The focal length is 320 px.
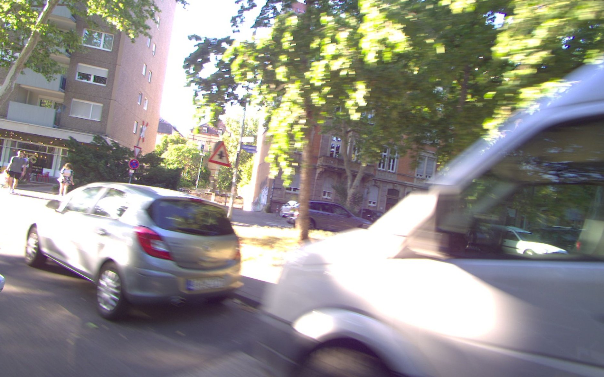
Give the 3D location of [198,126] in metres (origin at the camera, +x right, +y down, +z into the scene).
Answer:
(-2.46, -1.41, 7.58)

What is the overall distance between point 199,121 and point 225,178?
6372cm

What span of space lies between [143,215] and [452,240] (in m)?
3.22

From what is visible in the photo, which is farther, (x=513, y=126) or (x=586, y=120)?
(x=513, y=126)

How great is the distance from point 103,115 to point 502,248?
30.0 meters

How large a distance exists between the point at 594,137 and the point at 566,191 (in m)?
0.57

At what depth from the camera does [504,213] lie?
1.53 metres

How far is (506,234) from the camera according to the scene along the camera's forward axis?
4.90ft

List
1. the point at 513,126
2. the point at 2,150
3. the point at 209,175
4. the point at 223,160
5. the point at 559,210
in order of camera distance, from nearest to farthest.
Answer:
the point at 559,210 < the point at 513,126 < the point at 223,160 < the point at 2,150 < the point at 209,175

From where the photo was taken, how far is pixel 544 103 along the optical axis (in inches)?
65.1

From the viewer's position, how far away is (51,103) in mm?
26554

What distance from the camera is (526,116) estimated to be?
1.65 metres

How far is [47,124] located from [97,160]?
28.3ft

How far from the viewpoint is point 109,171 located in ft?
63.4

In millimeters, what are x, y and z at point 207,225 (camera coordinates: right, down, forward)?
(-1231, 464, 4115)

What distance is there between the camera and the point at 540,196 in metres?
1.41

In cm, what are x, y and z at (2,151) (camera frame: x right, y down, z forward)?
(-2661, -319, 2841)

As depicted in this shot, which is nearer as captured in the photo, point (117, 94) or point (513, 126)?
point (513, 126)

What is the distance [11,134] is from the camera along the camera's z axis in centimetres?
2435

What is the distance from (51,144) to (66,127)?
165cm

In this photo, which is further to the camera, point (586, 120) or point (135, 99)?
point (135, 99)

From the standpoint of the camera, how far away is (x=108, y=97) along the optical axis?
1013 inches

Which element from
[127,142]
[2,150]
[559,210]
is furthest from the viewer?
[127,142]
